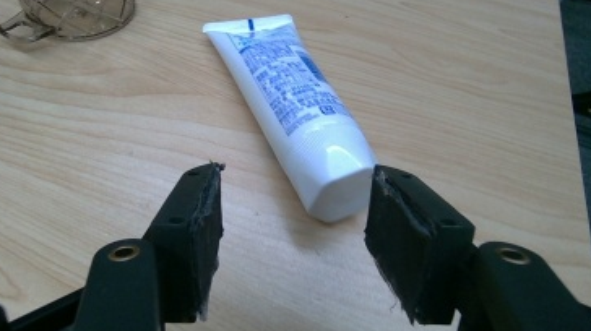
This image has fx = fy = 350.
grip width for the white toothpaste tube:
4 cm
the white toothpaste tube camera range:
14 cm
